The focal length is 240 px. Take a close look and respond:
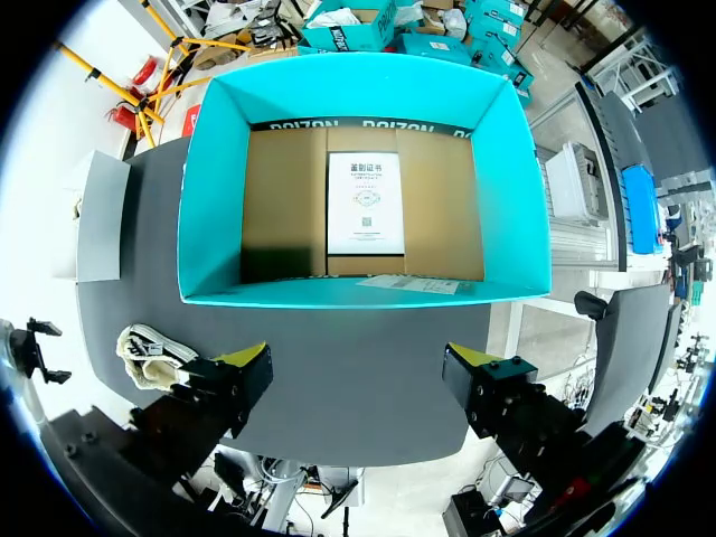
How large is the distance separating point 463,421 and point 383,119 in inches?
22.09

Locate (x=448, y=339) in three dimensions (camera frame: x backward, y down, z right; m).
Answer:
(-0.352, 0.120, 0.143)

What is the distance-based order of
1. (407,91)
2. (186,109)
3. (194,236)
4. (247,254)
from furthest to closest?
(186,109) > (247,254) > (407,91) > (194,236)

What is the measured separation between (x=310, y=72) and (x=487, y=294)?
0.333m

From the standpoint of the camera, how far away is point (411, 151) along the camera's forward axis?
1.129 ft

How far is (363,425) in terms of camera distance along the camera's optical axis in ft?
1.158

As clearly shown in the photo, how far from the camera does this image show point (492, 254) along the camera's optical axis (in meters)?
0.317

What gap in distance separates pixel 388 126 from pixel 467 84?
0.151 m

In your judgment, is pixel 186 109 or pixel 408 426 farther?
pixel 186 109

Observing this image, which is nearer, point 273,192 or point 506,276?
point 506,276

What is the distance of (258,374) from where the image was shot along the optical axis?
98 millimetres

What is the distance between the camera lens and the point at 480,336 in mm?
352

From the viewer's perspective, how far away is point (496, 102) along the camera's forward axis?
0.772 ft

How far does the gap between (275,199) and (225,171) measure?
0.095 meters

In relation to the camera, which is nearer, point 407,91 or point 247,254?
point 407,91

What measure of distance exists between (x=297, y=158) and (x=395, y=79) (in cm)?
19.6

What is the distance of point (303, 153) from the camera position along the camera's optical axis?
0.344 m

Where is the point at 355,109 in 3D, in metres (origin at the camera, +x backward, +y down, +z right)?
(-0.296, -0.234, -0.008)

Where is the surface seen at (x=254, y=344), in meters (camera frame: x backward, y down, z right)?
(-0.349, 0.130, -0.175)

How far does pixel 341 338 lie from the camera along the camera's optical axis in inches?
13.79

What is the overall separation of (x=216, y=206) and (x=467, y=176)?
382 millimetres

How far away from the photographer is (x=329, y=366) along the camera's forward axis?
351 mm

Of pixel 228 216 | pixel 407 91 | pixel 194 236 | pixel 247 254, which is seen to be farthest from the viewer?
pixel 247 254
